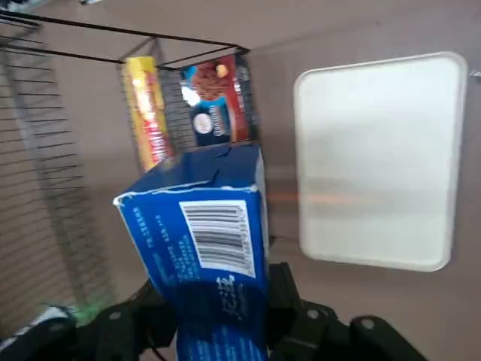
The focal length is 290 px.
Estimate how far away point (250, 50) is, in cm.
56.5
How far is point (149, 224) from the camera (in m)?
0.097
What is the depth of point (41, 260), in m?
1.029
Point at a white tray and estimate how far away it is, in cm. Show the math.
Position in the image: (378, 123)
Opposite edges: (364, 263), (382, 60)
Apparent size = √((382 − 364)² + (263 − 60)²) = 204 px
Physical size ≈ 38.0 cm
Distance from the camera = focal length × physical size / apparent size = 290 × 38.0 / 204 = 54.0 cm
